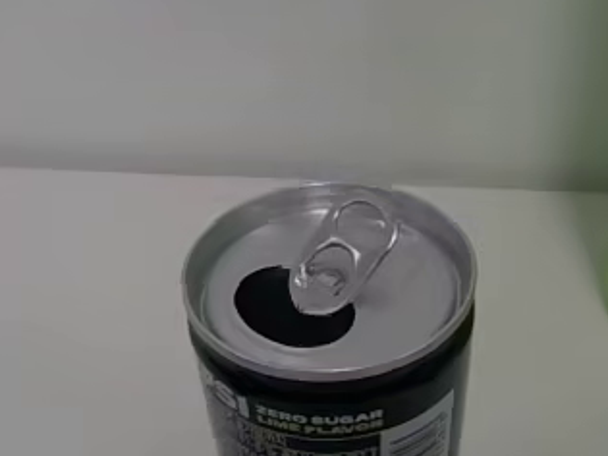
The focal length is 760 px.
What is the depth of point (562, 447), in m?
0.23
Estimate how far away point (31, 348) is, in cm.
27.1
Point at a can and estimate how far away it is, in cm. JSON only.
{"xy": [332, 420], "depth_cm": 12.2}
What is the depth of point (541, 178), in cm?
34.4
